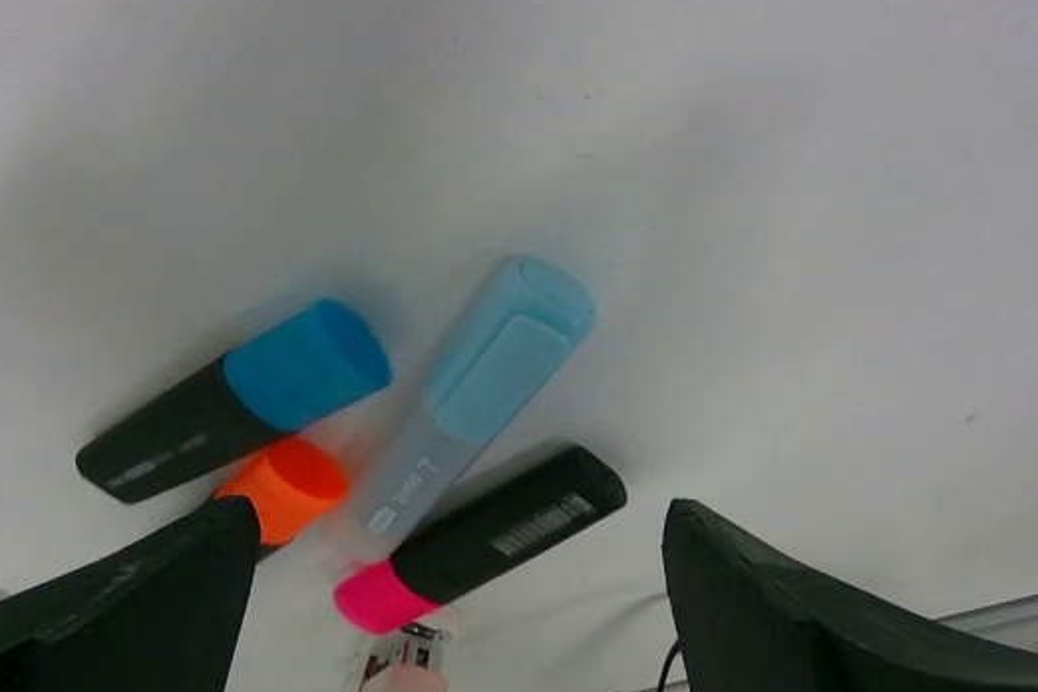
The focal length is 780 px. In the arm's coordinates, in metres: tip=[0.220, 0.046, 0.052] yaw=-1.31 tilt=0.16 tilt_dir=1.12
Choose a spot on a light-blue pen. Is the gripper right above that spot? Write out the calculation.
Light-blue pen: at (531, 317)
Where the gripper would land: (479, 388)
Offset right in the image ~ 0.011 m
Offset up in the image ~ 0.019 m
Image right, in the arm's axes = (cos(yaw), sin(yaw)) = (cos(-1.31), sin(-1.31)) = (0.258, -0.966)
Image up, in the arm's axes = (-sin(yaw), cos(yaw)) = (0.966, 0.258)
Move = offset right * image right + offset up * image up = 0.011 * (0.258, -0.966) + 0.019 * (0.966, 0.258) = (0.021, -0.006) m
New position = tip + move = (0.220, 0.046) + (0.021, -0.006) = (0.241, 0.040) m
Length of the move = sqrt(0.021**2 + (-0.006)**2) = 0.022 m
Lined up (within 0.02 m)? 0.022 >= 0.02, so no
